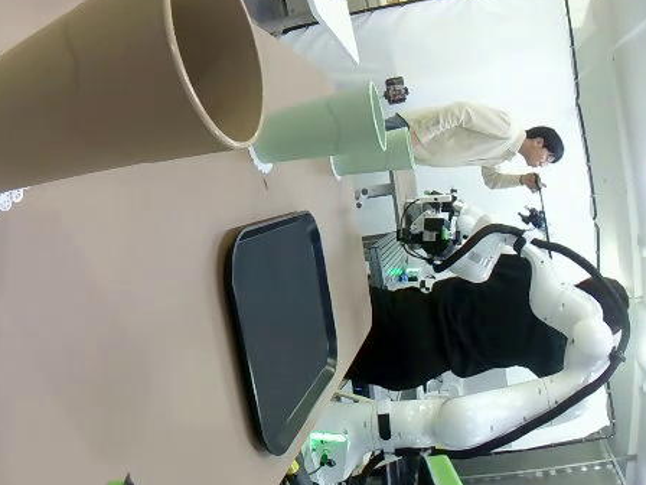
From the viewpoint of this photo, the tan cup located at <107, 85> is 17cm away.
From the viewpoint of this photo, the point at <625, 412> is 365cm away.
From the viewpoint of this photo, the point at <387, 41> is 351cm away.
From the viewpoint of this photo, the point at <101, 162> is 21cm away.
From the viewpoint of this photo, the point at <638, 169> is 341cm away.
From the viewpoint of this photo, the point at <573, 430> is 337cm away.
